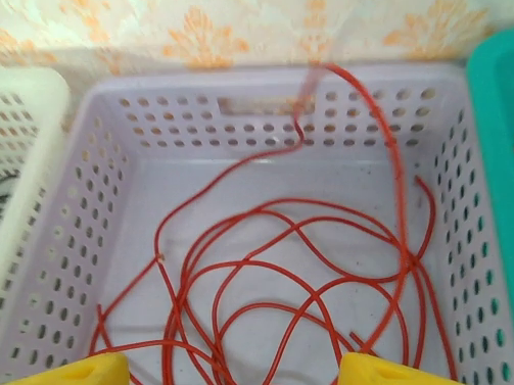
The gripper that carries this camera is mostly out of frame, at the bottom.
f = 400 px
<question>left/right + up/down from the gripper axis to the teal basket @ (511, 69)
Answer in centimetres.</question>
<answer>15.3 centimetres right; 5.3 centimetres up</answer>
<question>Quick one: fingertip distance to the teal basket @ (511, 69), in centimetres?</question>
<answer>23.0 centimetres</answer>
